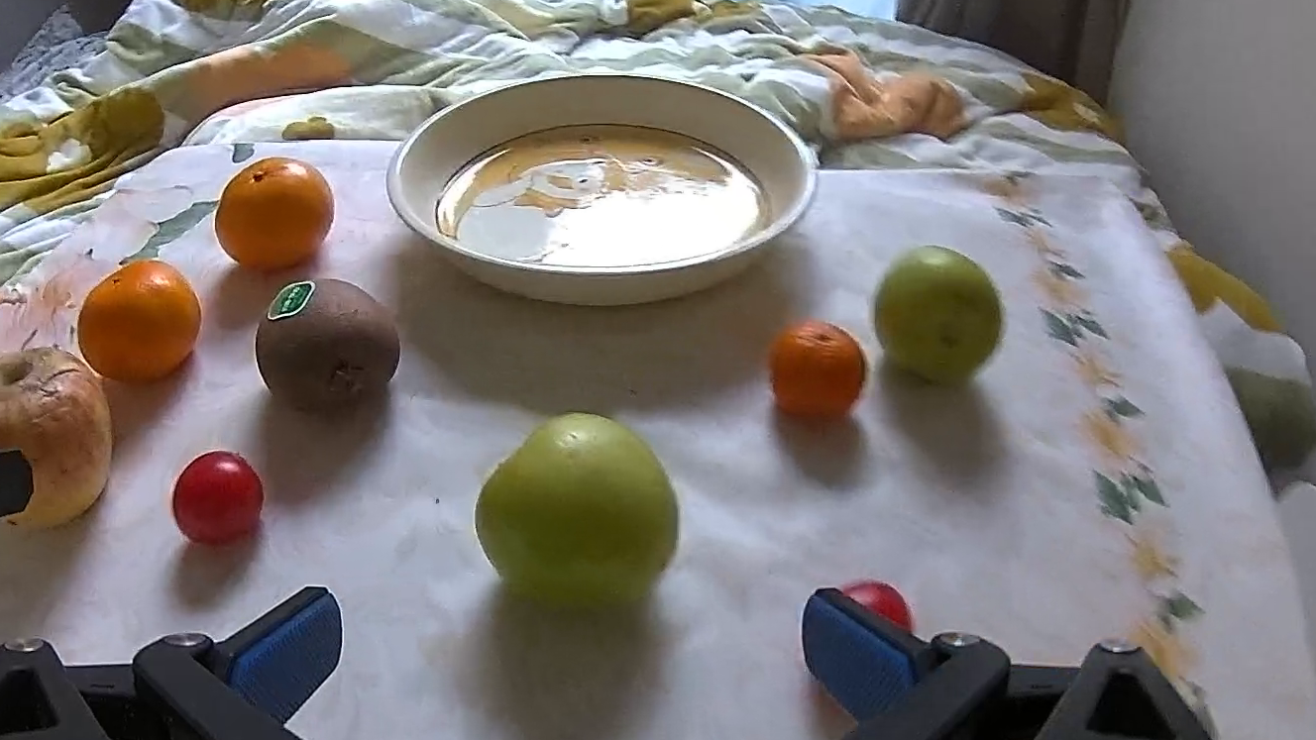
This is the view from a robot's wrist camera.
[request] Between the large green apple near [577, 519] and the mandarin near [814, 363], which one has the shorter length in reality?
[reply] mandarin
[request] Is the cream plate near [571, 188] farther from the camera or closer to it than the large green apple?
[reply] farther
[request] Would a person carrying the large green apple over to the mandarin have to move it toward the right or the left side of the photo?
[reply] right
[request] Given the cream plate near [571, 188], is the mandarin left or right of it in the image?
[reply] right
